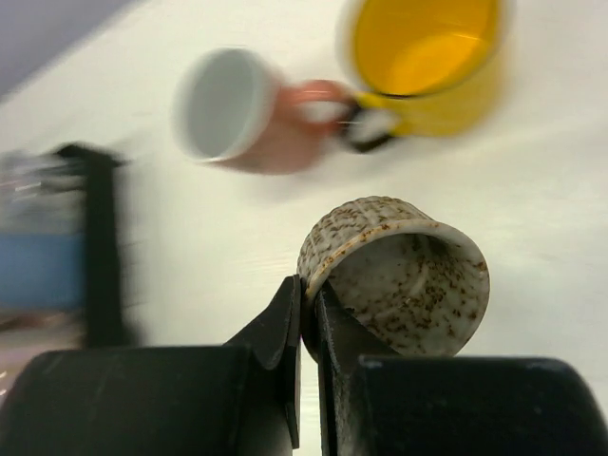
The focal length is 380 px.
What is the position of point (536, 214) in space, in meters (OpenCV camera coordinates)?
(0.152, -0.013, 0.251)

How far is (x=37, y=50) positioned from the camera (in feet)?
2.009

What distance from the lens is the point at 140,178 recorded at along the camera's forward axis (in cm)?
49.6

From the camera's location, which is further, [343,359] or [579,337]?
[579,337]

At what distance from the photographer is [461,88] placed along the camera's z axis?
21.5 cm

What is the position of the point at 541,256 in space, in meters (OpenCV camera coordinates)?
(0.152, 0.015, 0.246)

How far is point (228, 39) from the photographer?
0.442 meters

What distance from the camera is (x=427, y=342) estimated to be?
0.507 ft

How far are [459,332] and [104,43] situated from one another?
2.314 ft

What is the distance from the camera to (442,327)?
0.154 m

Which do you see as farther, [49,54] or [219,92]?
[49,54]

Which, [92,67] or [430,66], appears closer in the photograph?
[430,66]

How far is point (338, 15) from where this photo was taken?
360 mm

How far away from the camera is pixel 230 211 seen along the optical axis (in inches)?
15.89

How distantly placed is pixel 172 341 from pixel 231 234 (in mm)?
145

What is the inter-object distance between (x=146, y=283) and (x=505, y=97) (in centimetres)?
42.7

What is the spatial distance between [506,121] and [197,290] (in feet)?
1.108
